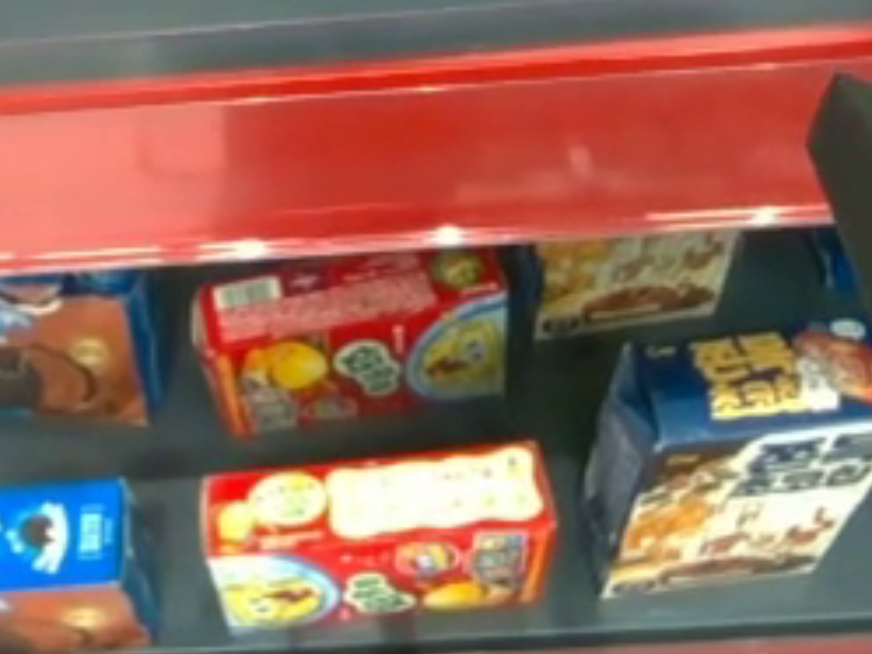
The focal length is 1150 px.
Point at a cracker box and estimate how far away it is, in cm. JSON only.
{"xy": [383, 536], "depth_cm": 45.4}
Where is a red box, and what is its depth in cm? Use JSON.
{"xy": [341, 337], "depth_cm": 52.6}
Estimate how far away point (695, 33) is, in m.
0.217
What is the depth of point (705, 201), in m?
0.223
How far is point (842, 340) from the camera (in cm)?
42.4
